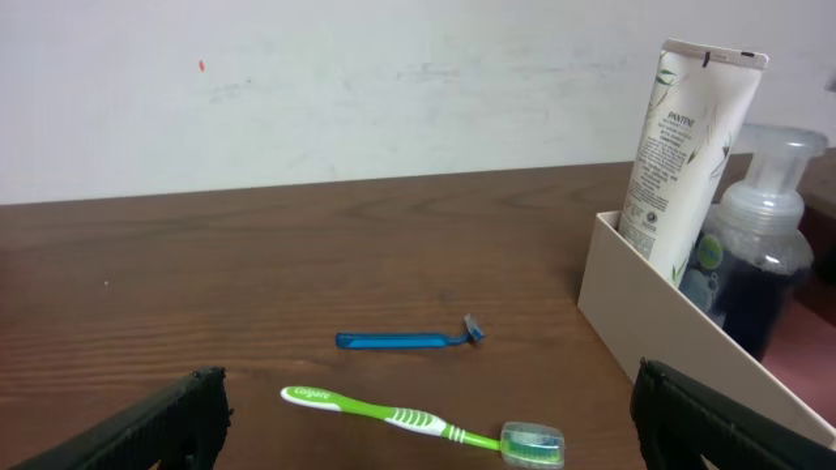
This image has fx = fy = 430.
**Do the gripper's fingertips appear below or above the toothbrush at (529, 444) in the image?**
above

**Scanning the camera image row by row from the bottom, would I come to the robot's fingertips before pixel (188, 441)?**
no

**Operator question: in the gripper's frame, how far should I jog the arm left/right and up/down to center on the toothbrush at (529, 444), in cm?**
right 6.4 cm, then down 14.6 cm

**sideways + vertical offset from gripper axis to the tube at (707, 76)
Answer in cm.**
right 16.1 cm, then up 4.9 cm

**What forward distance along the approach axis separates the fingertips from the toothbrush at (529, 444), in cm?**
about 9.8 cm

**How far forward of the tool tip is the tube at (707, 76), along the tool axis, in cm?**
about 18.0 cm

